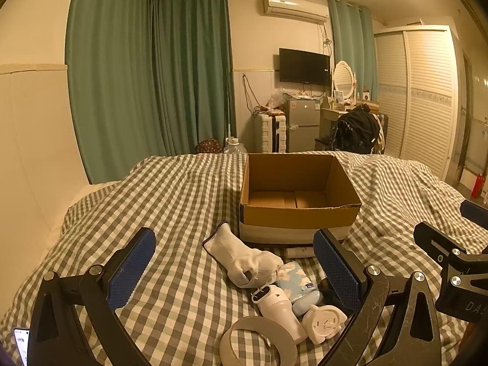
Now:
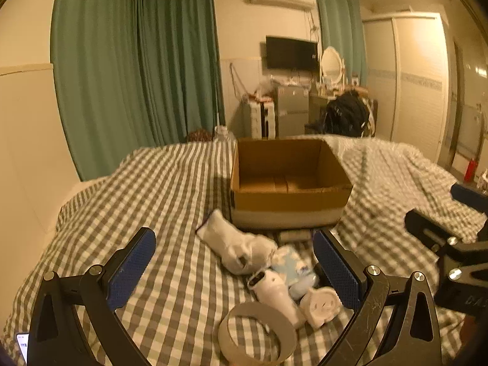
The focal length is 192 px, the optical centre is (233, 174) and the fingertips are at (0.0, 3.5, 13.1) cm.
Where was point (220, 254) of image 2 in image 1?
[227, 268]
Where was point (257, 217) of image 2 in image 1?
[265, 232]
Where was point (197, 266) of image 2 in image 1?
[203, 279]
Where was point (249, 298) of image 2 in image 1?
[253, 312]
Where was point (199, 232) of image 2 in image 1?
[206, 244]
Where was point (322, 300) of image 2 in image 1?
[325, 317]
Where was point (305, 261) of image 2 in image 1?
[310, 278]
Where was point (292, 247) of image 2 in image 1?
[298, 263]
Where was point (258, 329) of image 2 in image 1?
[259, 343]
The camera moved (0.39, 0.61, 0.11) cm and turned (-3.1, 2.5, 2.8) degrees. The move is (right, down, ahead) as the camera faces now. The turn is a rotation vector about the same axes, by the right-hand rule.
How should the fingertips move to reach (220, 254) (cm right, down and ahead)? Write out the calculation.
Match in image 1: (227, 268)
Lens distortion: small
With the camera's turn undone = (227, 268) rotated by (3.1, -2.5, -2.8) degrees = (223, 256)
Shift in x = 223 − 220 = 3 px, too small to triangulate
Estimated depth ≈ 26.2 cm
Right of the camera ≈ -1.9 cm
Down from the camera ≈ 11.7 cm
Offset = (right, down, depth) − fingertips = (-1.9, 11.7, 26.2) − (0.0, 3.5, 13.1) = (-1.9, 8.2, 13.1) cm
Between the fingers? no
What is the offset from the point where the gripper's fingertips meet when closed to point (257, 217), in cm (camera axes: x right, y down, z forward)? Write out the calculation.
Match in image 1: (265, 232)
Lens distortion: small
With the camera's turn undone = (265, 232) rotated by (3.1, -2.5, -2.8) degrees = (259, 219)
Shift in x = 259 − 257 = 2 px, too small to triangulate
Estimated depth ≈ 32.0 cm
Right of the camera = (x − centre x) × depth / focal length = (257 − 233) × 32.0 / 192 = 4.0 cm
Down from the camera = (y − centre y) × depth / focal length = (217 − 174) × 32.0 / 192 = 7.2 cm
Offset = (right, down, depth) − fingertips = (4.0, 7.2, 32.0) − (0.0, 3.5, 13.1) = (4.0, 3.7, 18.9) cm
Between the fingers? no
